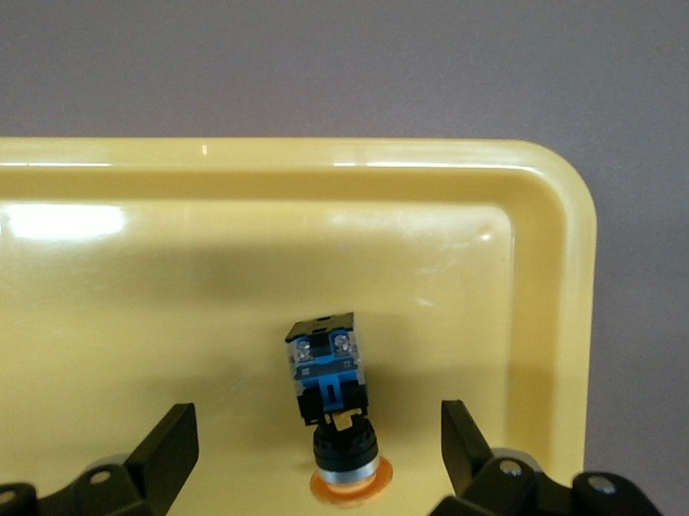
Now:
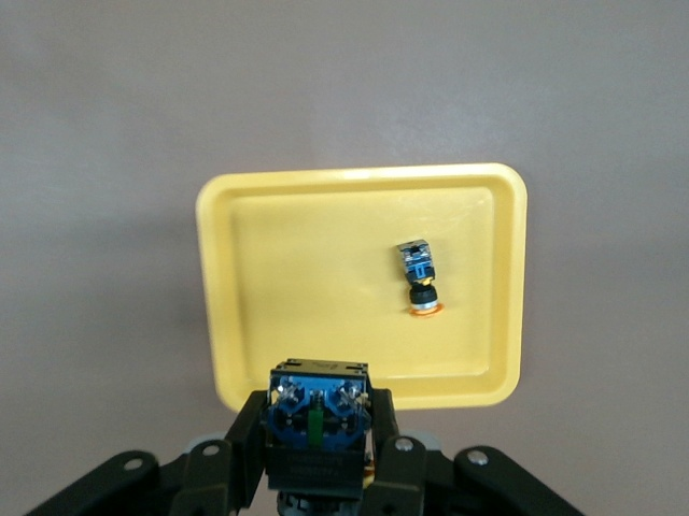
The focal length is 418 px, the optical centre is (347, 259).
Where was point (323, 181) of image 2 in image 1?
[113, 164]
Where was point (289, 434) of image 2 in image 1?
moved
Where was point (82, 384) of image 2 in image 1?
out of view
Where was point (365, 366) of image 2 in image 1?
moved
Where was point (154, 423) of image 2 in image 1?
out of view
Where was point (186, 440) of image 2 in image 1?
out of view
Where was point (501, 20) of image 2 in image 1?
out of view
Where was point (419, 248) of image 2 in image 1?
[330, 338]
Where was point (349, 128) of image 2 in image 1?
[199, 62]
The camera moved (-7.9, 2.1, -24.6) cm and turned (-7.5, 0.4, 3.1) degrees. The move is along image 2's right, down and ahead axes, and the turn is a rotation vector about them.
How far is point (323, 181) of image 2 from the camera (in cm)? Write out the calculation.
Same point in image 1: (113, 164)
Lens distortion: small
Without the rotation = (113, 164) rotated by (7.5, -0.4, -3.1) degrees = (94, 118)
Parallax in x = 94 - 323 = -229 px
Pixels from centre = 94 - 347 = -253 px
Depth = (focal length × move right - pixels from centre × move ahead) / parallax = (418 × (-7.9) - (-253) × (-24.6)) / (-229) = (-3302.2 - 6223.8) / (-229) = -9526 / (-229) = 41.6 cm
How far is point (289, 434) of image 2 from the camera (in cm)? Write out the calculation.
Same point in image 1: it moved, so can't triangulate
Depth by eye ≈ 13.8 cm
